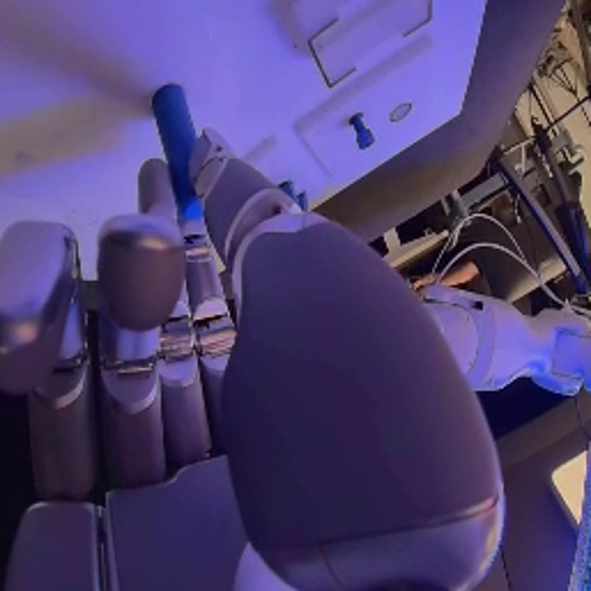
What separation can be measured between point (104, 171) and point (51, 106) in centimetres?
5.4

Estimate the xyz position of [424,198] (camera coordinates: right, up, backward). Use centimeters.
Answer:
(28.2, 16.4, -63.0)

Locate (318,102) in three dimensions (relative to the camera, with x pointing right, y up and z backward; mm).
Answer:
(17, 106, -196)

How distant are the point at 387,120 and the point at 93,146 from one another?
0.776ft

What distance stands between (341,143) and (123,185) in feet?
0.598

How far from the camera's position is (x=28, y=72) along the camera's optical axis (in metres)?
0.080

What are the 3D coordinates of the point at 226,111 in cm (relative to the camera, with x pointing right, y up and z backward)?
(-4.0, 8.7, -16.5)

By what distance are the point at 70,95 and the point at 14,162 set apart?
46 mm

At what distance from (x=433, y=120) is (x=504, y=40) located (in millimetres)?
106

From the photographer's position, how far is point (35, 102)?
0.092 m

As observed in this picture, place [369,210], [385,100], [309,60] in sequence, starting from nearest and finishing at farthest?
1. [309,60]
2. [385,100]
3. [369,210]

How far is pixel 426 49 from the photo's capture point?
18.8 cm

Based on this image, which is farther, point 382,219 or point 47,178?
point 382,219

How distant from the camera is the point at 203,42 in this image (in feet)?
0.387

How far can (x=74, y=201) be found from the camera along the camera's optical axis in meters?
0.158

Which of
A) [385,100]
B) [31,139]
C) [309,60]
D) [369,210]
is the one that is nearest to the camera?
[31,139]

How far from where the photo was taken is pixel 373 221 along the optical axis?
0.606 meters

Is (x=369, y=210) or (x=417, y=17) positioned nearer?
(x=417, y=17)

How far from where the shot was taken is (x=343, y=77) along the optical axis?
155mm

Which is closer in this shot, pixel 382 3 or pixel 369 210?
pixel 382 3

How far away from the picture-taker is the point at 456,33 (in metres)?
0.184

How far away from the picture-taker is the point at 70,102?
0.342 feet

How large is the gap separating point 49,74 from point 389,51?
0.642 feet
